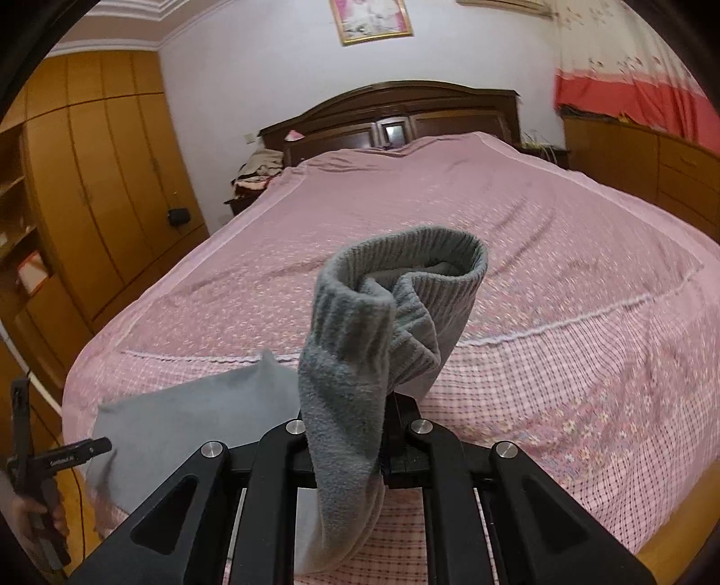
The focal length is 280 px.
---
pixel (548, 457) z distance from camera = 15 centimetres
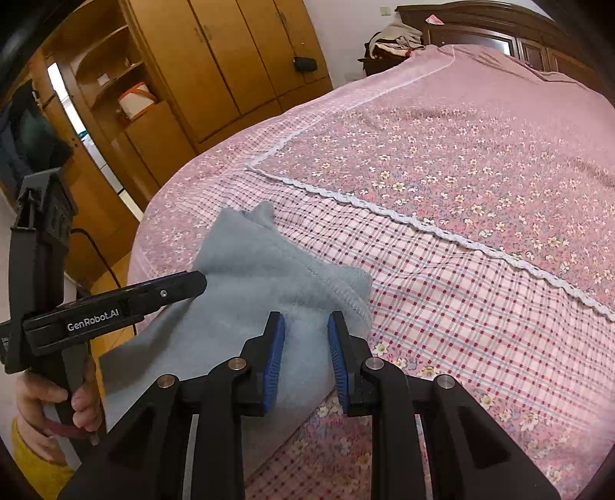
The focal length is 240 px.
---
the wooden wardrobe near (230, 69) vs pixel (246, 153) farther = the wooden wardrobe near (230, 69)
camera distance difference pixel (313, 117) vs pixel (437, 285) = 21 centimetres
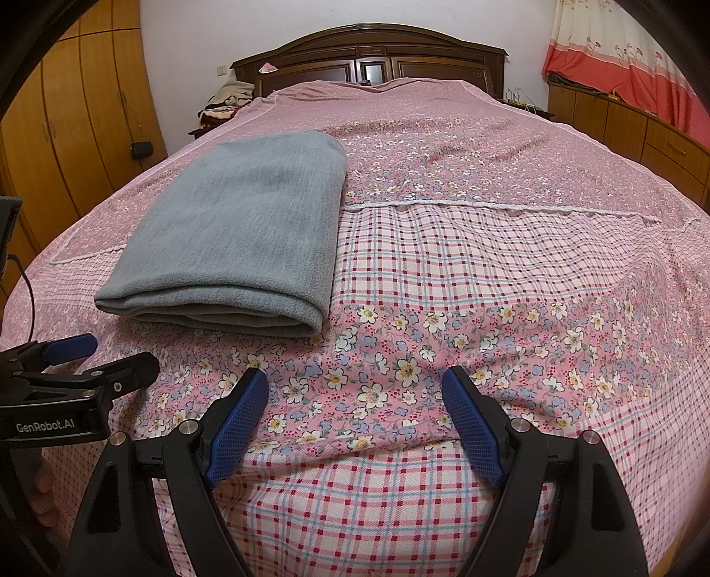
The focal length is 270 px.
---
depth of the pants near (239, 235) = 12 centimetres
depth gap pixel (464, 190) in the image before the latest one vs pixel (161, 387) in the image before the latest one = 8 centimetres
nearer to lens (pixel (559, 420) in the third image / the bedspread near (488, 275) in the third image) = pixel (559, 420) in the third image
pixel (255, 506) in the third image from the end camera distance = 4 centimetres
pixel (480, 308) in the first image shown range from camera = 29 centimetres
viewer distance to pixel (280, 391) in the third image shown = 11 centimetres
